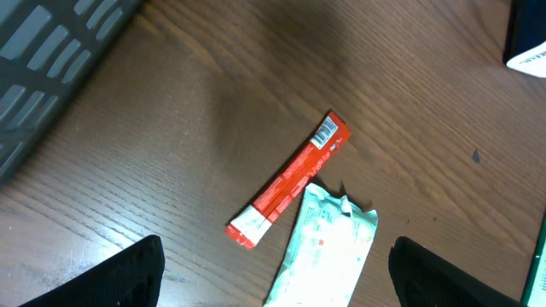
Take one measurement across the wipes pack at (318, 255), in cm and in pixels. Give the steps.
Actual size: about 7.3 cm
Edges: (288, 245), (361, 270)
Apparent size = sqrt((361 - 288)^2 + (270 - 245)^2) = 77 px
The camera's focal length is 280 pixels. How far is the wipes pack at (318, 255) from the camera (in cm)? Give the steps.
Distance = focal length * actual size / apparent size = 280 * 7.3 / 77 = 26.5 cm
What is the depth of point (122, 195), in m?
0.235
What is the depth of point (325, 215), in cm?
25.7
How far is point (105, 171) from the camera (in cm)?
23.2
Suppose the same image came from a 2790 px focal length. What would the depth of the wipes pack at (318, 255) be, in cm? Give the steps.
Distance = focal length * actual size / apparent size = 2790 * 7.3 / 77 = 264.5 cm
